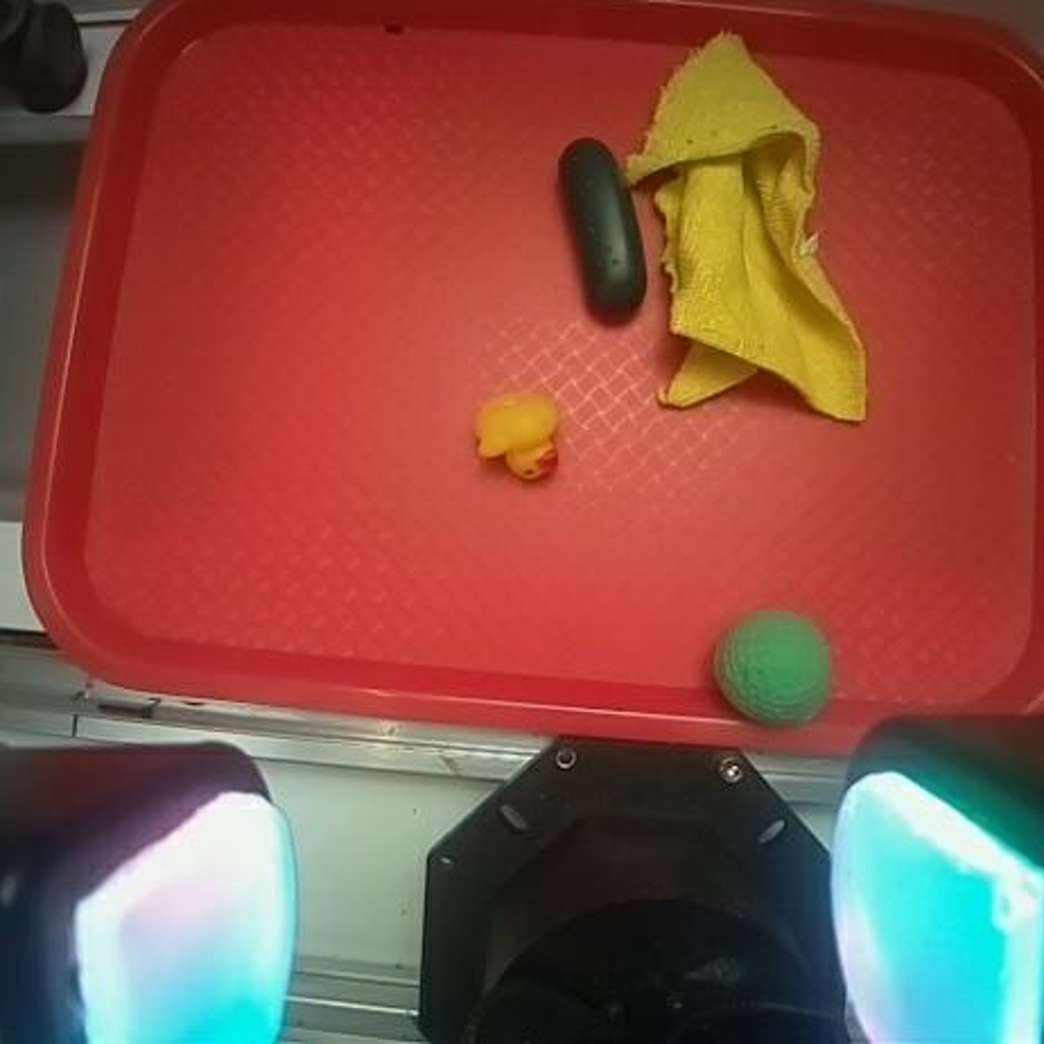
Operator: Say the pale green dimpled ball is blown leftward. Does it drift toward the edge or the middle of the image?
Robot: the middle
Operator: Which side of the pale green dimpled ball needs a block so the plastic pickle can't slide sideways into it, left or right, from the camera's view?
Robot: left
